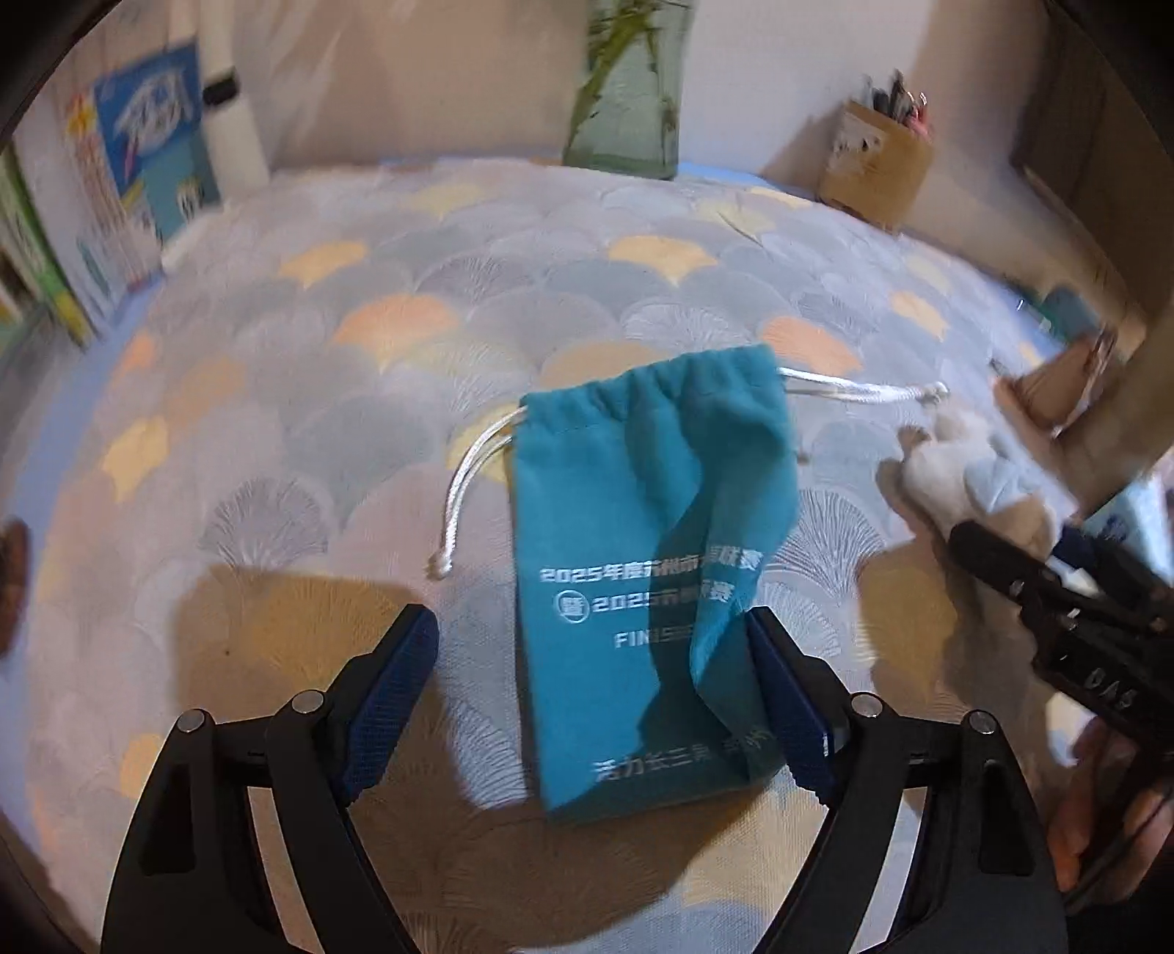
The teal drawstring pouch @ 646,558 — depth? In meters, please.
approximately 0.129 meters
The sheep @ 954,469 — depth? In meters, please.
approximately 0.132 meters
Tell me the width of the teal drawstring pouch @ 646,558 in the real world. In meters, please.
approximately 0.067 meters
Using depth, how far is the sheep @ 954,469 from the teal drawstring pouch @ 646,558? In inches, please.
approximately 5.1 inches
